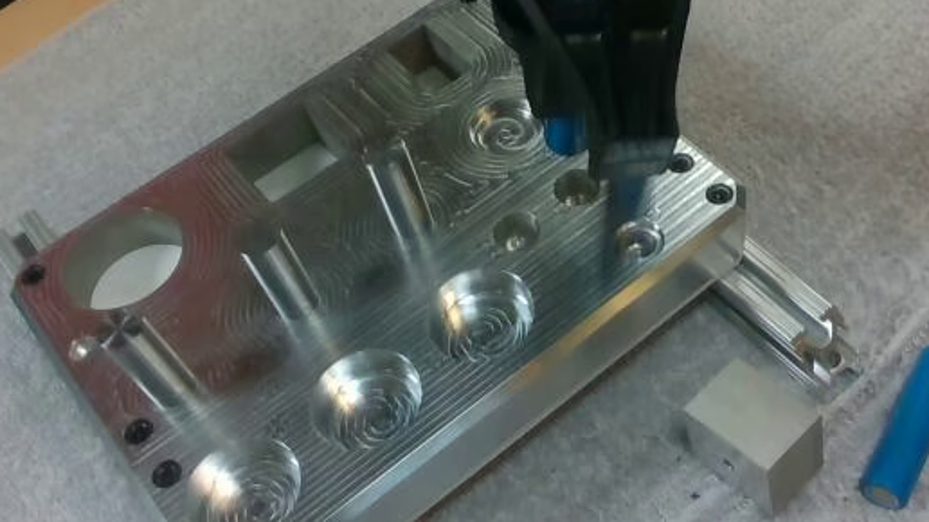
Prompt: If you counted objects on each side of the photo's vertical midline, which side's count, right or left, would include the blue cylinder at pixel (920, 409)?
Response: right

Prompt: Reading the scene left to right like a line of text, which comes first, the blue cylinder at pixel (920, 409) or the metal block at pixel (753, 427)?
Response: the metal block

